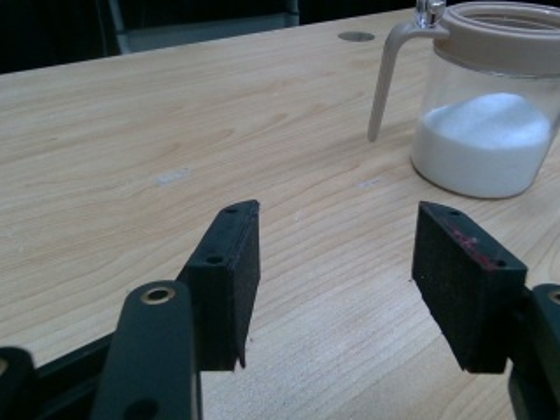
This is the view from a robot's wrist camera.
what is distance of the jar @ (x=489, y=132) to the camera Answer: Along the camera's viewing axis, the jar @ (x=489, y=132) is 0.200 metres out.
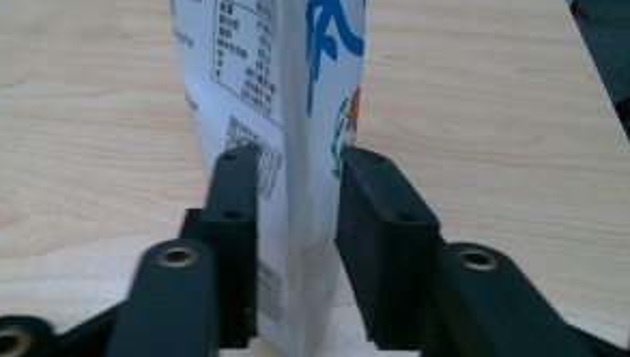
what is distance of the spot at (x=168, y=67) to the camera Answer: Along the camera's viewing axis, the spot at (x=168, y=67) is 0.284 metres out.
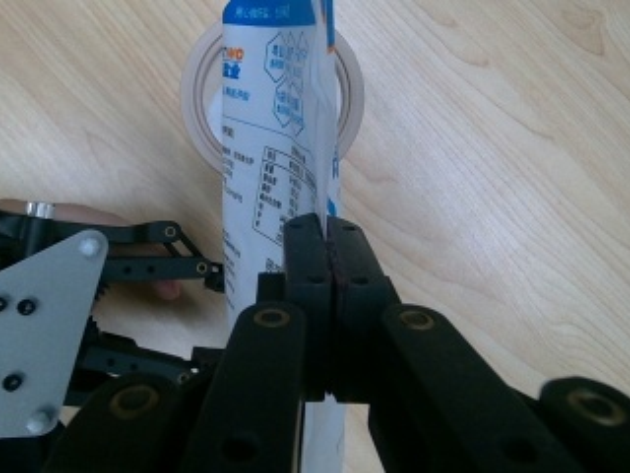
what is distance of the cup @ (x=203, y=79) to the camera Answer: Along the camera's viewing axis, the cup @ (x=203, y=79) is 0.180 metres out.
